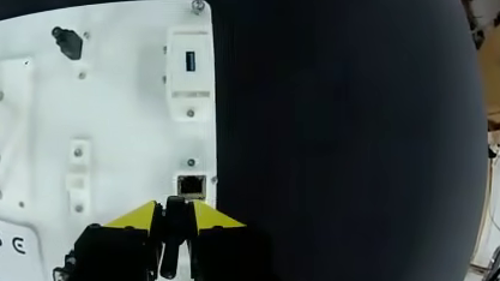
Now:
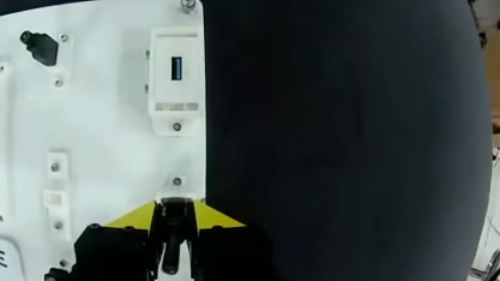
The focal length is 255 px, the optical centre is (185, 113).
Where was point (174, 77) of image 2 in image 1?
[188, 69]
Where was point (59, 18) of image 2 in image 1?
[82, 17]
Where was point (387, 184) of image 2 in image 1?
[383, 168]
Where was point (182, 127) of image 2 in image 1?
[195, 114]
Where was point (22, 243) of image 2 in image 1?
[41, 228]
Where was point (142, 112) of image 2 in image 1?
[160, 99]
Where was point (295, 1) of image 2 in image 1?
[293, 2]
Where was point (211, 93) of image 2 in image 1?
[220, 83]
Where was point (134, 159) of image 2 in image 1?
[152, 143]
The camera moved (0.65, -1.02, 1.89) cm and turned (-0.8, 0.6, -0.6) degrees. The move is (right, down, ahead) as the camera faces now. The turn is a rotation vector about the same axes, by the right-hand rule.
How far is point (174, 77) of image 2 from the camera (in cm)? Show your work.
Match in image 1: (188, 69)
Lens distortion: small
Without the rotation = (188, 69) rotated by (0.8, -0.6, 0.6) degrees = (186, 65)
Disparity in x = 186 - 174 = 12 px
Pixels from centre = 186 - 185 = 1 px
Depth = (focal length * move right - pixels from centre * move ahead) / disparity = (255 * 0.65 - 1 * 1.89) / 12 = (165.75 - 1.89) / 12 = 163.86 / 12 = 13.7 cm
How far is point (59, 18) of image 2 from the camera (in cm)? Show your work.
Match in image 1: (82, 17)
Lens distortion: too large to triangulate
Estimated depth ≈ 15.9 cm
